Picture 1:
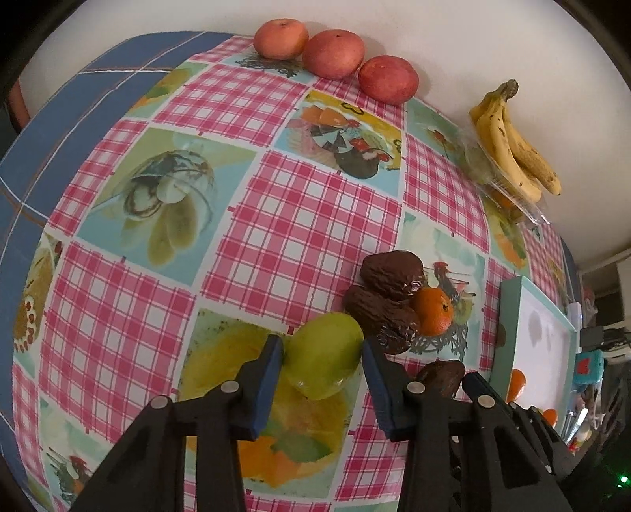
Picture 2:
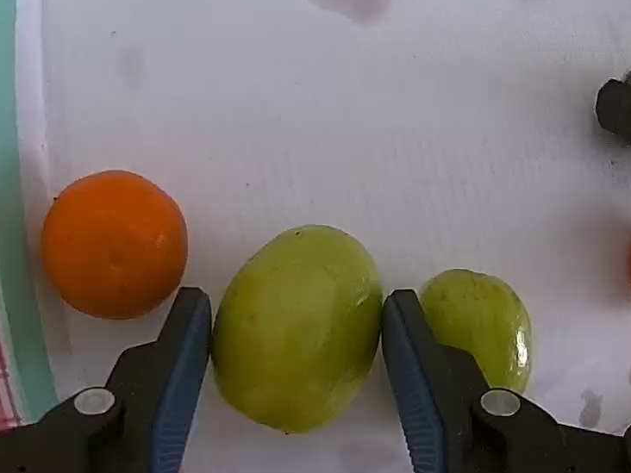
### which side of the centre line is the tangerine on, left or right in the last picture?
Left.

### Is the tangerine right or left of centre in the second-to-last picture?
Right.

